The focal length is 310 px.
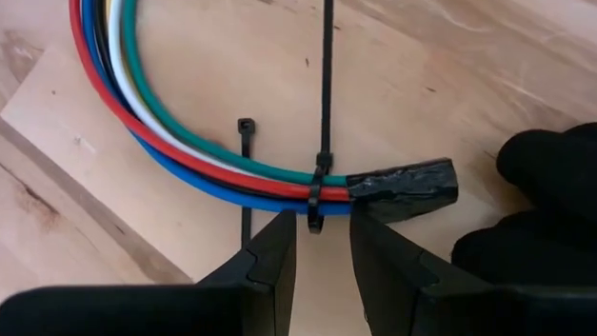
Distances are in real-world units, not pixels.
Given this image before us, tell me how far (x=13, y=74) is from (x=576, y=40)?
259mm

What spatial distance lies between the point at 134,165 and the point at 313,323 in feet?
0.34

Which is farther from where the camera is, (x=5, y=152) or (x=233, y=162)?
(x=5, y=152)

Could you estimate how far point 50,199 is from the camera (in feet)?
0.48

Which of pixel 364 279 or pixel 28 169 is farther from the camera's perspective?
pixel 28 169

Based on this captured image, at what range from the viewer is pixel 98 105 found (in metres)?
0.15

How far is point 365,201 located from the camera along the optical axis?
110mm

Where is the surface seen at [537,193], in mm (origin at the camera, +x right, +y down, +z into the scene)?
(75, 8, 95)

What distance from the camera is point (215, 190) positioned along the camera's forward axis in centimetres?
12.1

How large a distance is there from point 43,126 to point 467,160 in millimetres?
196

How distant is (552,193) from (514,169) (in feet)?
0.04

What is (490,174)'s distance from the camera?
0.375 feet

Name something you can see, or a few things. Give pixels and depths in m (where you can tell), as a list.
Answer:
- cables (185,150)
- black glove (546,207): 0.094 m
- zip tie (316,201)

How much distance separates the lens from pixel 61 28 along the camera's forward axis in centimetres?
16.1

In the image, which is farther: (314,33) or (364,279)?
(314,33)

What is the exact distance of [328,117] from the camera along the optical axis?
12.8 centimetres

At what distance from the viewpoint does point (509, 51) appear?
0.12m

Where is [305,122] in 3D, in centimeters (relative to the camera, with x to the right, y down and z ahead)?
(0.3, -1.9, 13.0)
